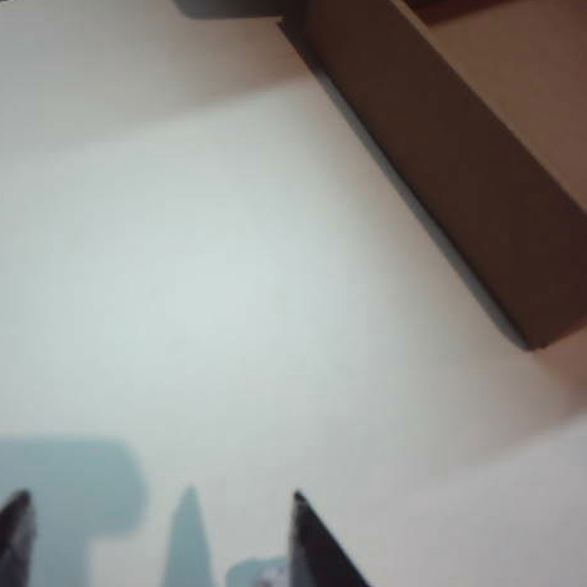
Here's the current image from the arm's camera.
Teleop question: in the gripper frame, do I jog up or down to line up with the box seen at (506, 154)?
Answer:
To aim directly at the box seen at (506, 154), the end effector must shift, in its own frame, up.
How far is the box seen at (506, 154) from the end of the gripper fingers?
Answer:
The box seen at (506, 154) sits 16.8 cm from the gripper's fingertips.
